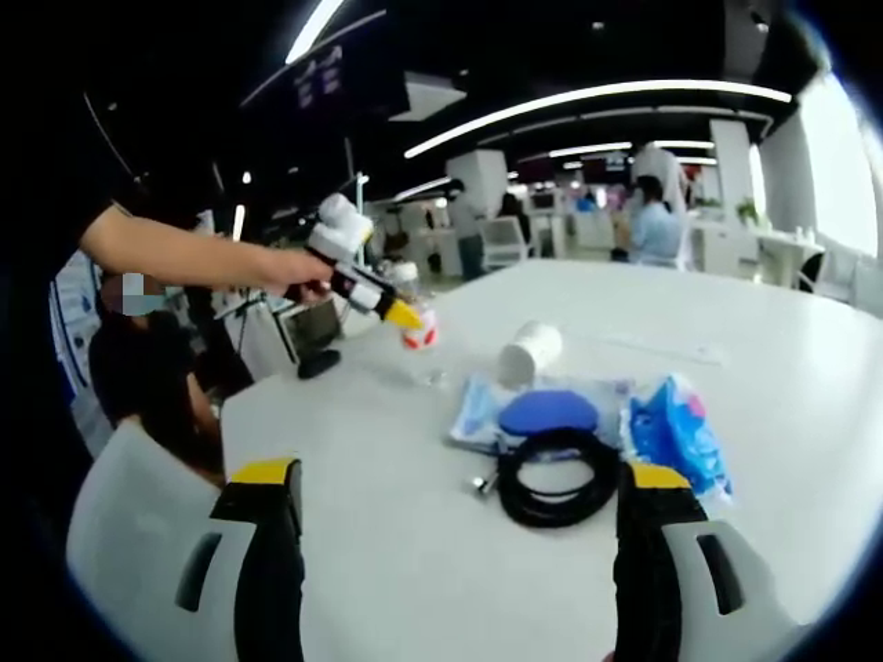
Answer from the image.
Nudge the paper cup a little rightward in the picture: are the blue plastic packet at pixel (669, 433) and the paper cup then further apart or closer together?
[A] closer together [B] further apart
A
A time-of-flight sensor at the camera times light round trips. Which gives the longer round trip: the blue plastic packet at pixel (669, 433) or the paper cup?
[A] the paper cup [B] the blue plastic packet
A
